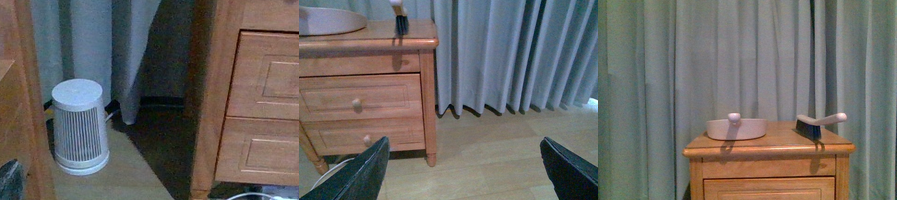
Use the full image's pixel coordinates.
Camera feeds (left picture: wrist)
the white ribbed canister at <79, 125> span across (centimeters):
12.0
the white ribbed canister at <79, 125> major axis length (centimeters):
22.9
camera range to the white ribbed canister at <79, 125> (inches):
32.4
